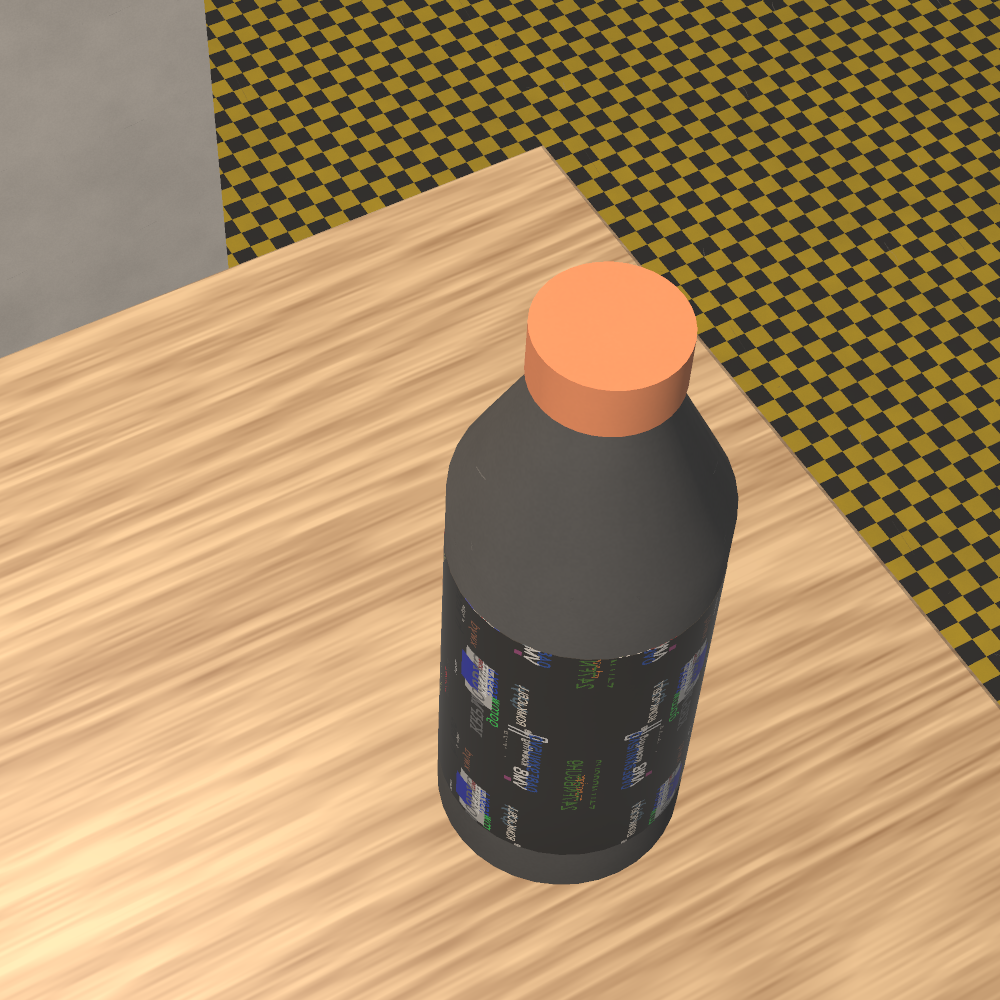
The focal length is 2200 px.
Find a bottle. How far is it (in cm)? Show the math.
Location: (581, 583)
Edge pixels: (443, 567), (724, 578)
Apparent span = √((724 - 443)² + (578 - 567)²) = 281 px
Real span ≈ 5.5 cm
Distance from the camera = focal length × real span / apparent span = 2200 × 5.5 / 281 = 43.1 cm
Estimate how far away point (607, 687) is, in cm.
43.3
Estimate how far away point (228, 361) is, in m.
0.589
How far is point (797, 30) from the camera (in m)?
1.697
